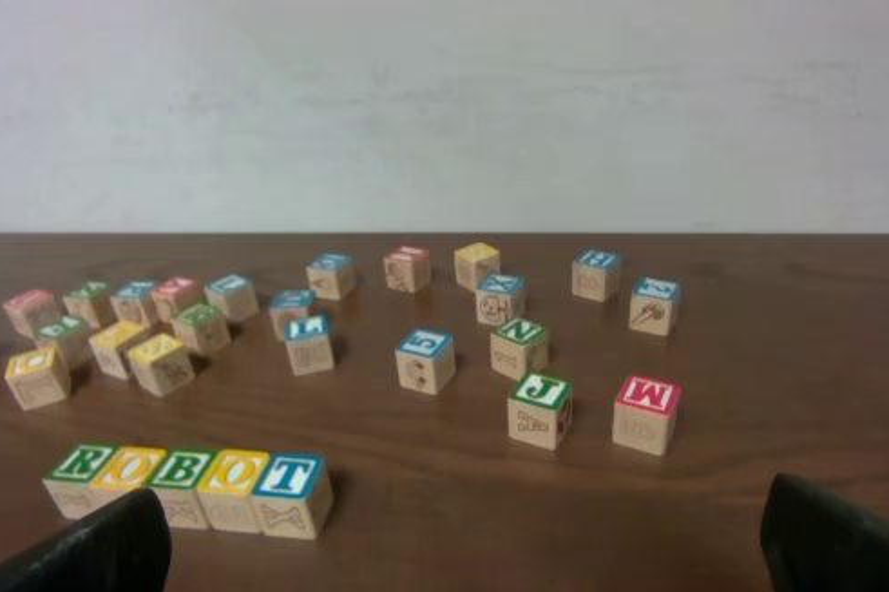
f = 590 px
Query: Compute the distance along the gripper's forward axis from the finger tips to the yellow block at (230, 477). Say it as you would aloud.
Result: Seventeen centimetres.
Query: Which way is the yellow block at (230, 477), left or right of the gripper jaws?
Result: Left.
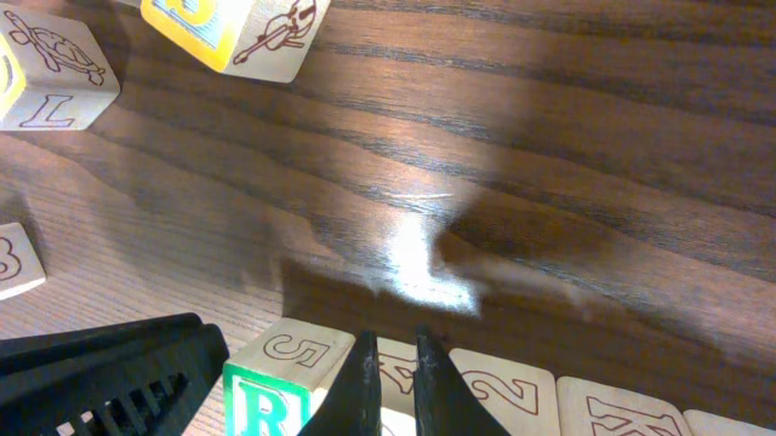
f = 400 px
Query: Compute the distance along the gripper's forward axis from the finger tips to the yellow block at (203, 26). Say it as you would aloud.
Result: Three centimetres.
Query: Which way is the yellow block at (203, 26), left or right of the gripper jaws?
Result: Left.
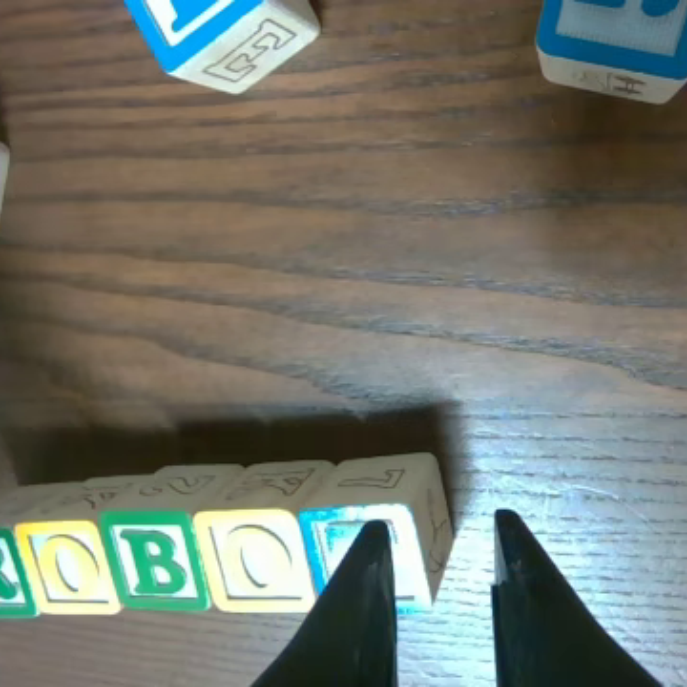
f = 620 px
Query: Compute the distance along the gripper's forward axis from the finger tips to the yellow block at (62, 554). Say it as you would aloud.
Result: Six centimetres.
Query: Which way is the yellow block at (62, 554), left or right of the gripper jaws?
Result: Left.
